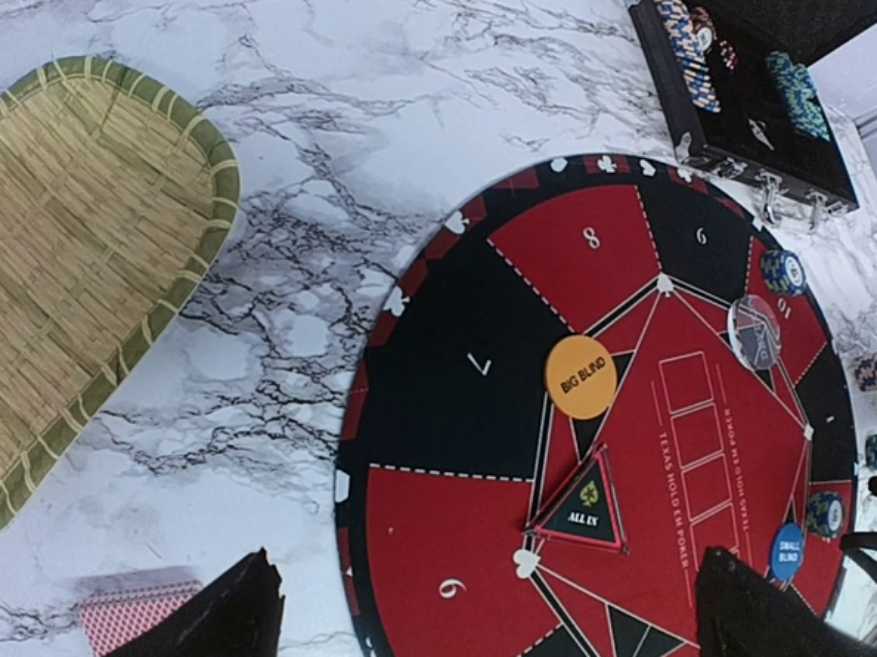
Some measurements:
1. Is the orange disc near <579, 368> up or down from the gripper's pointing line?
down
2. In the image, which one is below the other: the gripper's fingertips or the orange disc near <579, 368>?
the gripper's fingertips
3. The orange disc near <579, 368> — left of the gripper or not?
no
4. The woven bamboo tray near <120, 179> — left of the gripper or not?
yes
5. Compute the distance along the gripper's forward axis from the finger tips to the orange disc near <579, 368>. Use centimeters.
approximately 18.7 centimeters
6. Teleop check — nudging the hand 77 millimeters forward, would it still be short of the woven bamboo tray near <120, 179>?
yes
